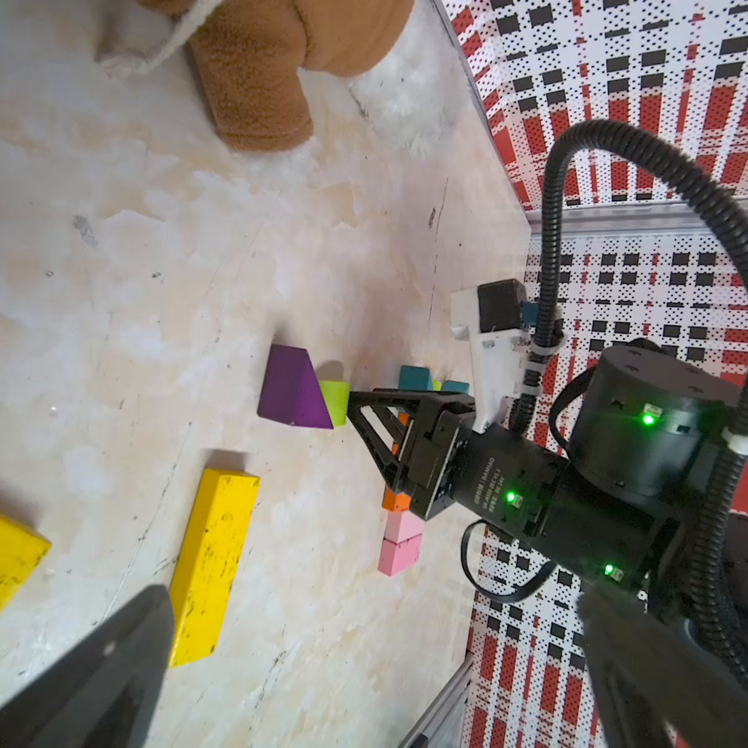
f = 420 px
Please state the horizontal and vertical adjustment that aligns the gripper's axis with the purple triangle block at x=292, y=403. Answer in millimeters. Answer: left 47 millimeters, down 37 millimeters
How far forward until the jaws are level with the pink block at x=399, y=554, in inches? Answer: 8.8 inches
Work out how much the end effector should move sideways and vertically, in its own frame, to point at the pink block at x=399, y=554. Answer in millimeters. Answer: right 24 millimeters, down 243 millimeters
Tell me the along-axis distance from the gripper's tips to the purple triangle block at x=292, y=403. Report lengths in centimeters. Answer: 14.5 centimeters
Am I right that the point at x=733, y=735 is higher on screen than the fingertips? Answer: no
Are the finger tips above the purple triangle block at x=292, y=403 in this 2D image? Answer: no
